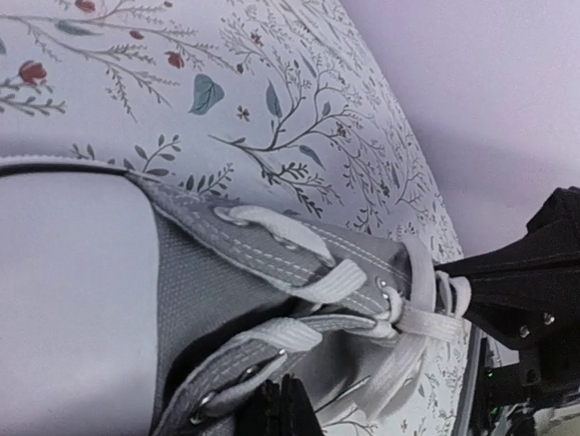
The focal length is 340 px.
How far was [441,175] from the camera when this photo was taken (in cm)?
55.9

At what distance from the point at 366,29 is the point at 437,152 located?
26.1cm

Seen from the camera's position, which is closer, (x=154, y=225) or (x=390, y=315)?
(x=154, y=225)

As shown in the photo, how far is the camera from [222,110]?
0.172 meters

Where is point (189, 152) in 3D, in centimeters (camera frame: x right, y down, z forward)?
(-4.5, -2.9, 14.5)

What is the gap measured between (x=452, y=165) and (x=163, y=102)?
531 mm

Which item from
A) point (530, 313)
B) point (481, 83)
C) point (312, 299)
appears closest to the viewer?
point (312, 299)

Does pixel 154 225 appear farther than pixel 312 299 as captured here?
No

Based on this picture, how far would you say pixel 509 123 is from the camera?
47.9cm

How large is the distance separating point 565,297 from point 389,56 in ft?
1.796

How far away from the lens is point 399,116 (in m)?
0.497

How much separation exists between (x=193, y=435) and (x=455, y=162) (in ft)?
1.930

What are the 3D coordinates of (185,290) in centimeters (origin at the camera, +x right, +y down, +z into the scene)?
(-2.2, 1.5, 6.7)

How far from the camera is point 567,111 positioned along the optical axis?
0.421 m

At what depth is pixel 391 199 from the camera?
1.073 ft

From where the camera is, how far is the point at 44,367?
0.137 feet

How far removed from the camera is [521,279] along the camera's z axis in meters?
0.125

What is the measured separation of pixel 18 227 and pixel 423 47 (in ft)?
2.055

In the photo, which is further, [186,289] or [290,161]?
[290,161]

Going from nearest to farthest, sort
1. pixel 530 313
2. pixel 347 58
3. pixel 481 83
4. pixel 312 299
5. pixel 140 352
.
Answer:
pixel 140 352
pixel 312 299
pixel 530 313
pixel 347 58
pixel 481 83

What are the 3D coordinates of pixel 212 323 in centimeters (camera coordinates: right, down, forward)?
(-1.7, 2.3, 7.2)

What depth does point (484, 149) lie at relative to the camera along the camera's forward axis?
512 millimetres

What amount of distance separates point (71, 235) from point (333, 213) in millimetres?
186
